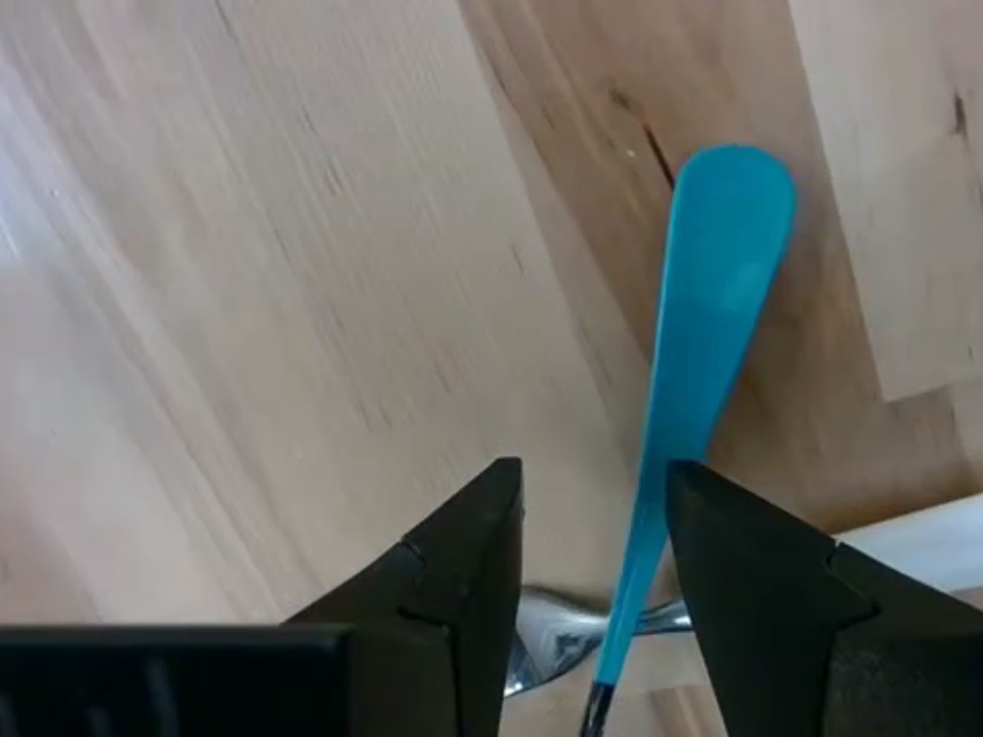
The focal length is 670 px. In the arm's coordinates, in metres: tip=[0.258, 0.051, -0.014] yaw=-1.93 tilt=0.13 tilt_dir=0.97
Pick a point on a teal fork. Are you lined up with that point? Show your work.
Teal fork: at (707, 326)
Spot straight below the gripper: (607, 482)
Error right in the picture ≈ 0.015 m
Error up in the picture ≈ 0.028 m
Picture right, in the arm's axes = (cos(yaw), sin(yaw)) = (cos(-1.93), sin(-1.93)) = (-0.352, -0.936)
Picture up, in the arm's axes = (-sin(yaw), cos(yaw)) = (0.936, -0.352)
Move = error right × picture right + error up × picture up = 0.015 × (-0.352, -0.936) + 0.028 × (0.936, -0.352) = (0.021, -0.024) m
New position = tip + move = (0.258, 0.051) + (0.021, -0.024) = (0.279, 0.027) m
Distance to move = √(0.021² + (-0.024)²) = 0.032 m
Lined up (within 0.02 m)? 0.032 ≥ 0.02, so no
